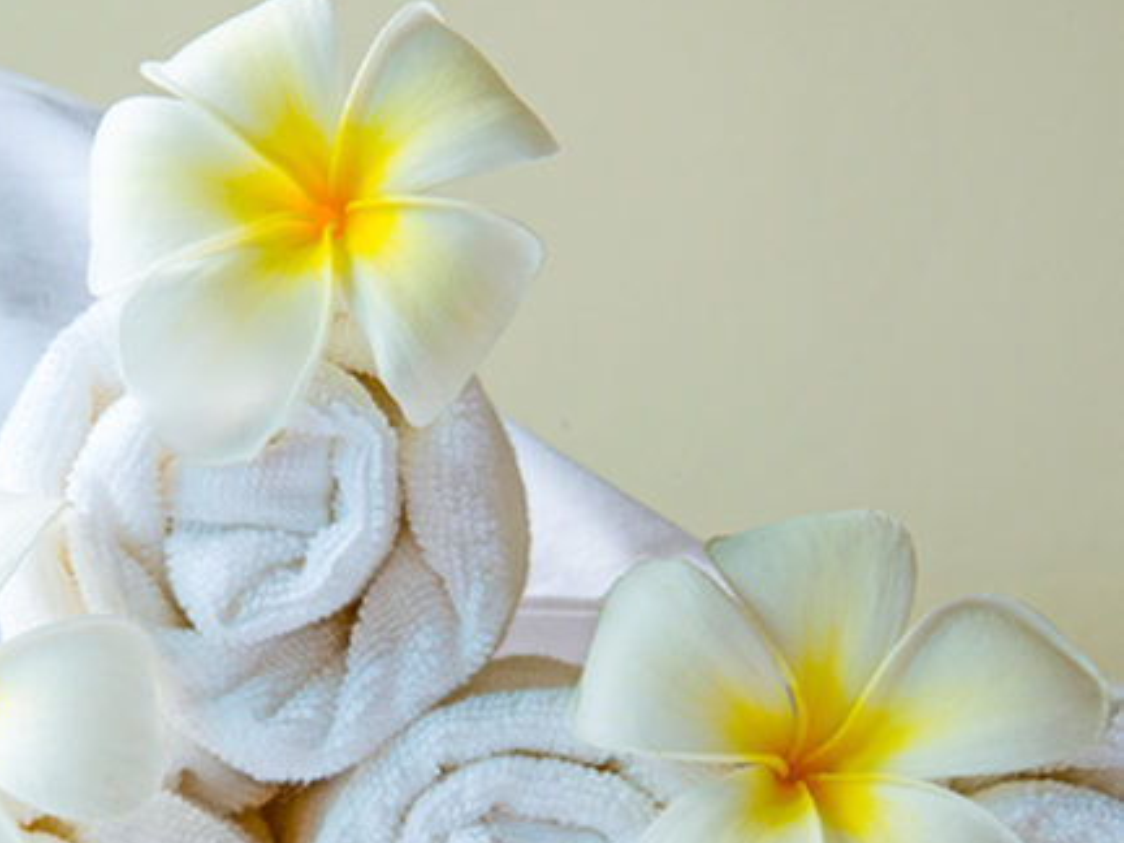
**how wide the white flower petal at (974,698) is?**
2.6 centimeters

